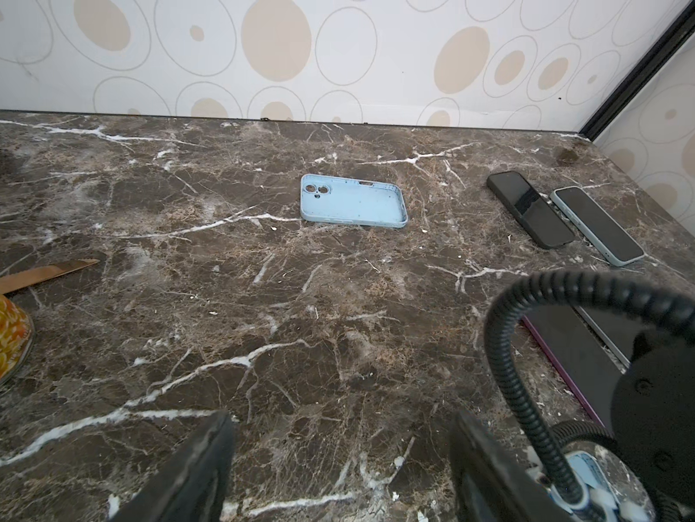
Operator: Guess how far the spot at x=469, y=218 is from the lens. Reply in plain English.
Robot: The camera is separated from the spot at x=469, y=218 by 44.7 cm.
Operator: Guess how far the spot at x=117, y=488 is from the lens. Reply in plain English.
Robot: The camera is separated from the spot at x=117, y=488 by 20.5 cm.
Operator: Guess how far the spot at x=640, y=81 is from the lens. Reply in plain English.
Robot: The camera is separated from the spot at x=640, y=81 by 63.9 cm.
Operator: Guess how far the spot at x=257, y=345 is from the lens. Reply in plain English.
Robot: The camera is separated from the spot at x=257, y=345 by 28.1 cm.
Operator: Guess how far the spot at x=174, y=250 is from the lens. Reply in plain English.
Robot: The camera is separated from the spot at x=174, y=250 by 31.8 cm.
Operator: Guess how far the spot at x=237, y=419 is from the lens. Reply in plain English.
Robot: The camera is separated from the spot at x=237, y=419 by 24.3 cm.
